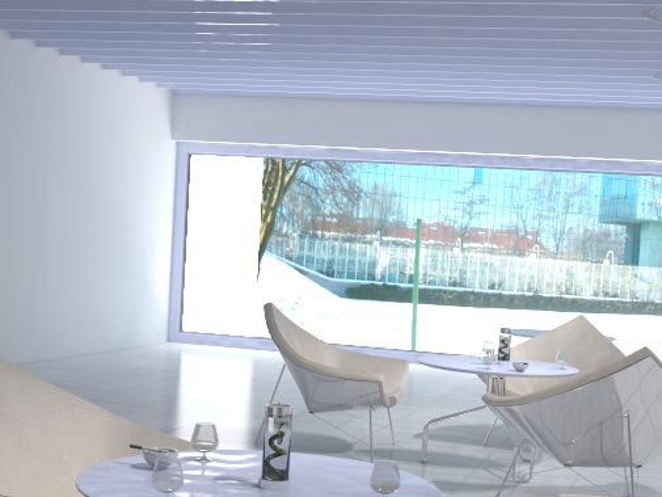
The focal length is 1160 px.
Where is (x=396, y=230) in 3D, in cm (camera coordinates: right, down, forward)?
(72, -20, 1277)

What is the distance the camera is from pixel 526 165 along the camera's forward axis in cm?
1072

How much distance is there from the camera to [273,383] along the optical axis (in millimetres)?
8835

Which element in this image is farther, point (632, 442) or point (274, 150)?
point (274, 150)

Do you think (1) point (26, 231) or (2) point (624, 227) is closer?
(1) point (26, 231)

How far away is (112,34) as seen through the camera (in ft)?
28.5

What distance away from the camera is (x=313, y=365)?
5732 mm

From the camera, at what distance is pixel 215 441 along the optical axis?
112 inches

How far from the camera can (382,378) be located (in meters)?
5.66

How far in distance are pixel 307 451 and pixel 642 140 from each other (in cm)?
553

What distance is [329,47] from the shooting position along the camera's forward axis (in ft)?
28.1

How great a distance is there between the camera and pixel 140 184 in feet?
36.3

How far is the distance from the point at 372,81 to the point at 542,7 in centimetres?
331

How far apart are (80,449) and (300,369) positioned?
2429mm

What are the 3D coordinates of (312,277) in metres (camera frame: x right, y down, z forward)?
(-0.20, 0.33, 13.05)

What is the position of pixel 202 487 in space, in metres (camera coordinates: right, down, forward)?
(-0.28, 0.53, 2.56)

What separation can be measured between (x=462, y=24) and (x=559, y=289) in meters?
5.58

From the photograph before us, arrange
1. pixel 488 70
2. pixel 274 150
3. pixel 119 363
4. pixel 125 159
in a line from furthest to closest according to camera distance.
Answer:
pixel 274 150 → pixel 125 159 → pixel 119 363 → pixel 488 70

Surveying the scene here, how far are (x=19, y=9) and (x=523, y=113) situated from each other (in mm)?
4736

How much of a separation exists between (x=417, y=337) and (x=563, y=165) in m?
2.94

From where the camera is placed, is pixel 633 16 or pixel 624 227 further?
pixel 624 227

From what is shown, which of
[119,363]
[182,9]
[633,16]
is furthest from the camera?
[119,363]

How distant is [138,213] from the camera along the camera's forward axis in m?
11.0
